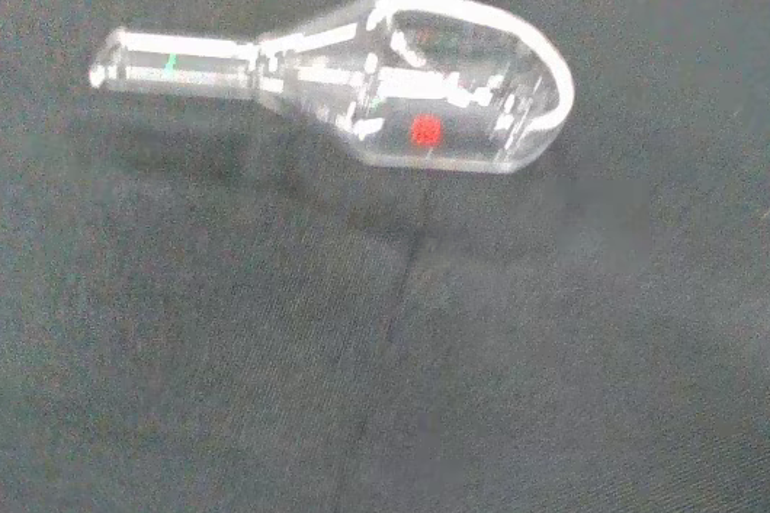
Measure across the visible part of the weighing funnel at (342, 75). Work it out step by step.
Physical span: about 11.4 cm
Edges: (91, 59), (574, 91)
Apparent span = sqrt((574 - 91)^2 + (91 - 59)^2) = 484 px
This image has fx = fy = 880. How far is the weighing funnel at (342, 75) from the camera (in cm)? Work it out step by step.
Distance = focal length * physical span / apparent span = 880 * 11.4 / 484 = 20.7 cm
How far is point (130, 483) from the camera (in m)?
0.17
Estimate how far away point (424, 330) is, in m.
0.19
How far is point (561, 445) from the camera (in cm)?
18.4
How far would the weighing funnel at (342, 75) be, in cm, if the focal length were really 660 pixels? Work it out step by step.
Distance = focal length * physical span / apparent span = 660 * 11.4 / 484 = 15.5 cm
